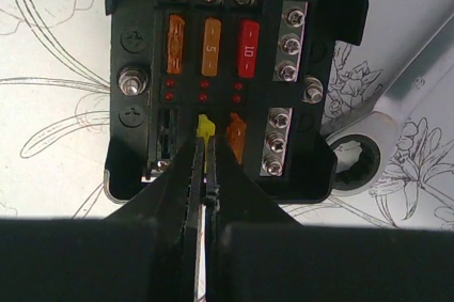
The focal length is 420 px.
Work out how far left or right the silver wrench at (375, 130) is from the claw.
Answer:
It comes to 7.9 cm right.
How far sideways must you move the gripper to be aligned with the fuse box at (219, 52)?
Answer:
0.9 cm right, approximately.
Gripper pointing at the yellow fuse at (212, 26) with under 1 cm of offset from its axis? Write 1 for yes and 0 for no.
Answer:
0
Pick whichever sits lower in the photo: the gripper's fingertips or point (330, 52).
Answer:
In the photo, the gripper's fingertips appear lower than point (330, 52).
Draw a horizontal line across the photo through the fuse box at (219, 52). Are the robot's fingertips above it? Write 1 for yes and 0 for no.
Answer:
0.
